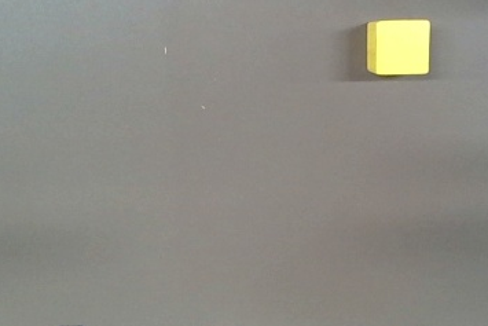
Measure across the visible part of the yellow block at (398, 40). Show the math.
Real size ≈ 5.0 cm
Opposite edges: (398, 19), (398, 74)
Apparent size = 74 - 19 = 55 px
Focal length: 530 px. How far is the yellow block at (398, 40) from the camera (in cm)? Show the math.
Distance = focal length × real size / apparent size = 530 × 5.0 / 55 = 48.2 cm
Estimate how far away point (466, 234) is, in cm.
57.9
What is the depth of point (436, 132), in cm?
55.5
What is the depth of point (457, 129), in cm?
55.5
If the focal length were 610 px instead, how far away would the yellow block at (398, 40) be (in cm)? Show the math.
Distance = focal length × real size / apparent size = 610 × 5.0 / 55 = 55.5 cm
